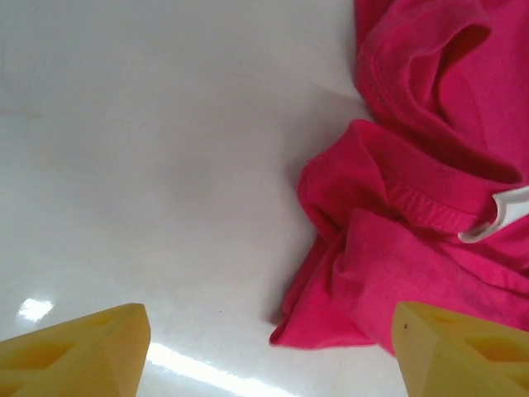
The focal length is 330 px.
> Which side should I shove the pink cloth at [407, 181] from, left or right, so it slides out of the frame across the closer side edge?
left
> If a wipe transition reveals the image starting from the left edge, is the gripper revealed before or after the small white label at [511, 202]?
before
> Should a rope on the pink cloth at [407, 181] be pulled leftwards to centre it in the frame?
yes
